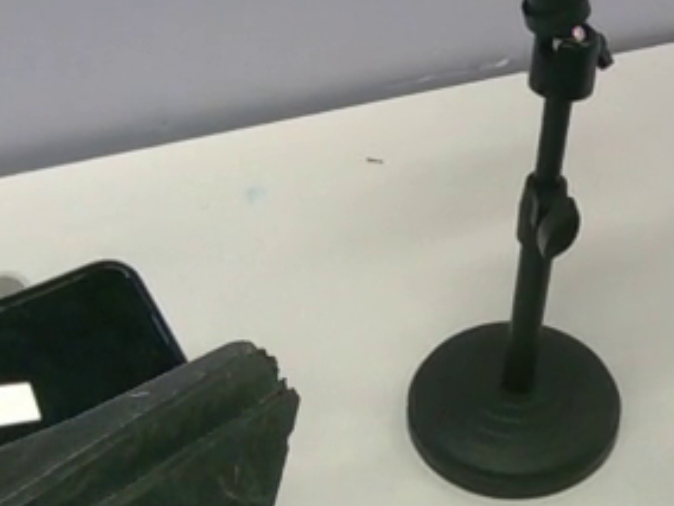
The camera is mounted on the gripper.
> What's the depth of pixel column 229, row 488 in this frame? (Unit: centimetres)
13.5 centimetres or so.
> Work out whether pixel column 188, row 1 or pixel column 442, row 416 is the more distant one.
Pixel column 188, row 1 is more distant.
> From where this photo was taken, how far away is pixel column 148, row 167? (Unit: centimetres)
73.2 centimetres.
